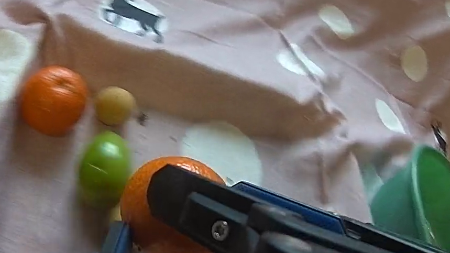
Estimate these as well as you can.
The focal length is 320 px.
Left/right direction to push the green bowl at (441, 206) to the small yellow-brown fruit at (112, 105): left.
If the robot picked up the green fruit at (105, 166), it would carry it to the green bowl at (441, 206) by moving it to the right in the frame.
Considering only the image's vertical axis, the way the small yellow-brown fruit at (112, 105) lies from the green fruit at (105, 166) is up.
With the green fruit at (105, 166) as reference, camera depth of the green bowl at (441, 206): farther.
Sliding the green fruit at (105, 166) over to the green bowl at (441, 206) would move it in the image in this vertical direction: down.
